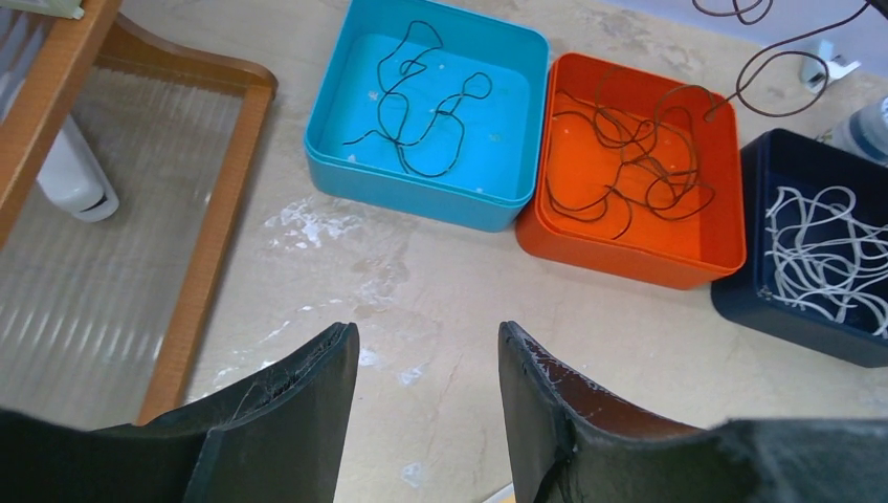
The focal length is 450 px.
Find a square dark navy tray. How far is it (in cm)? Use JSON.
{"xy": [764, 314], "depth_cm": 38.1}
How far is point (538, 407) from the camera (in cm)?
8.4
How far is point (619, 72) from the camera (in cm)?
42.2
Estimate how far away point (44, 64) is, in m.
0.218
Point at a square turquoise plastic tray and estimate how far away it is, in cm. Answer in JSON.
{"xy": [419, 199], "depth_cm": 36.8}
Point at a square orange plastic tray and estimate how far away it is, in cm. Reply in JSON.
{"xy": [628, 267], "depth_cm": 39.0}
